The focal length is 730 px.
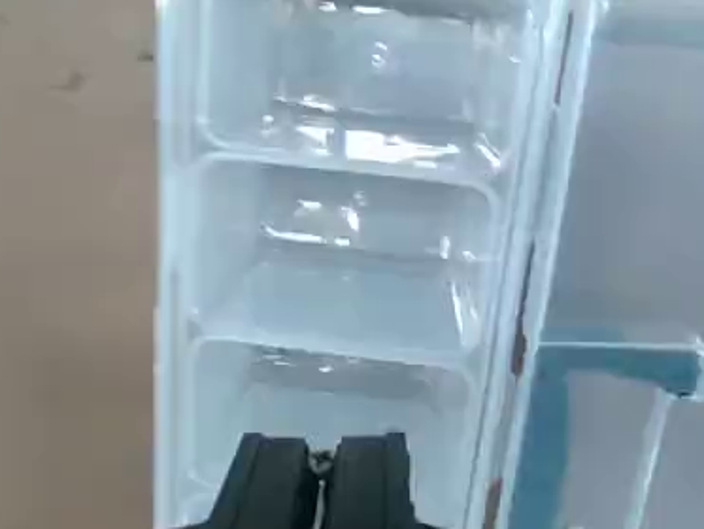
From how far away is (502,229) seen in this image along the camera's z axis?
211 mm

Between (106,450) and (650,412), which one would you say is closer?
(650,412)

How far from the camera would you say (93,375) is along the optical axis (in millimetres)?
338

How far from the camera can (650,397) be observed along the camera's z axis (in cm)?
24.0

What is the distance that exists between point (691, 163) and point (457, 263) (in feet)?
0.334

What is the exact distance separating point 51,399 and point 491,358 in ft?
0.723

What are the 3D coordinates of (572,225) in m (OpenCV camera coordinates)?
(0.092, -0.016, 0.300)

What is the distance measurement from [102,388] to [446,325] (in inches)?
6.98

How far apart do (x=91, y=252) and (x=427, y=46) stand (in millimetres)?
168

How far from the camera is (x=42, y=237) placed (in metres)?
0.321

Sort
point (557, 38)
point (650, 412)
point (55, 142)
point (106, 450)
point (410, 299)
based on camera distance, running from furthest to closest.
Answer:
point (106, 450), point (55, 142), point (410, 299), point (650, 412), point (557, 38)

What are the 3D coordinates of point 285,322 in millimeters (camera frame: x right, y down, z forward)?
(-21, 18, 237)

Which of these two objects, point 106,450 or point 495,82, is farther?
point 106,450

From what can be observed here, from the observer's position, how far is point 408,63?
0.284 m

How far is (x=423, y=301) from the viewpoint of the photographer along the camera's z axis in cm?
26.8

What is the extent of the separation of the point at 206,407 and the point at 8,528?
18.7cm

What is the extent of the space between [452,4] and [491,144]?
0.056 metres

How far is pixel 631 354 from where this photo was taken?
0.751ft

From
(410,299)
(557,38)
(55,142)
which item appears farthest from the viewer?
(55,142)

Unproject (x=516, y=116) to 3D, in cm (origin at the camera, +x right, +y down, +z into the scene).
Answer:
(4.6, -4.1, 20.1)

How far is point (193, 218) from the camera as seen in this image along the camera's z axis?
0.712 ft

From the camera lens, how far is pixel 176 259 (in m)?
0.218

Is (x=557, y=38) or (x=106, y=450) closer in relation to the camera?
(x=557, y=38)
